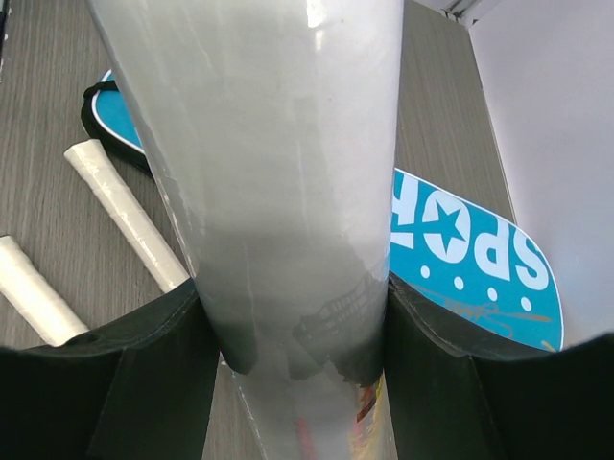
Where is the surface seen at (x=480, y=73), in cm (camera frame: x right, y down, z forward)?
(33.8, -30.9, 73.4)

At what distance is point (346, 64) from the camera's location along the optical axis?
66mm

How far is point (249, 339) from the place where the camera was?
103 mm

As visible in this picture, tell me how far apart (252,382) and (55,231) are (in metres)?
0.274

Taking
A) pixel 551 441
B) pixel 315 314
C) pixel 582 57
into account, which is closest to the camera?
pixel 551 441

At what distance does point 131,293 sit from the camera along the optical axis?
32.3 centimetres

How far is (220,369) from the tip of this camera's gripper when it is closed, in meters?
0.233

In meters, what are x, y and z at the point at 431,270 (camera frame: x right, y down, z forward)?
(0.158, 0.053, 0.485)

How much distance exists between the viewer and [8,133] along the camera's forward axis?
1.019ft

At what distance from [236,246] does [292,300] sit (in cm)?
2.0

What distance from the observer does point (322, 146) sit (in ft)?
0.237

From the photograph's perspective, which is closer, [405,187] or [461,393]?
[461,393]

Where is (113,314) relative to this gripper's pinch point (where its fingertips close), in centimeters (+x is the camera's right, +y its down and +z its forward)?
(-16.0, 5.3, 16.2)

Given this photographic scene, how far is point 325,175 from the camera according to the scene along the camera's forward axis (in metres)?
0.076

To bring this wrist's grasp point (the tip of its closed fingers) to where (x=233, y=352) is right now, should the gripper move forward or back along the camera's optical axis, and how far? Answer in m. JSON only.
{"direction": "back", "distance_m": 0.037}

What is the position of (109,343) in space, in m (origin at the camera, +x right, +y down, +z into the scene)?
(-0.038, 0.022, 0.072)

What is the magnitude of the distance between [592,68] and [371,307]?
2.246ft

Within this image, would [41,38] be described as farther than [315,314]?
Yes

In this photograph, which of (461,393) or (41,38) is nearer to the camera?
(461,393)

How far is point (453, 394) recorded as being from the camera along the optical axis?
71 millimetres

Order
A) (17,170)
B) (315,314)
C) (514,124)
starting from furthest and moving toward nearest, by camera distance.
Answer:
1. (514,124)
2. (17,170)
3. (315,314)

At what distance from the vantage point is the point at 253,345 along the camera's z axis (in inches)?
4.11

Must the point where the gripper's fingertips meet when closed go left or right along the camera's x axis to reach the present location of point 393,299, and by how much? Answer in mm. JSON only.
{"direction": "right", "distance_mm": 29}

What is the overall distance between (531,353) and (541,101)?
0.717 metres

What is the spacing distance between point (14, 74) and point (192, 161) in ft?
1.200

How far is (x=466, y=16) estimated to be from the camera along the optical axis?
30.48 inches

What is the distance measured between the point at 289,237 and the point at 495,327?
1.683 feet
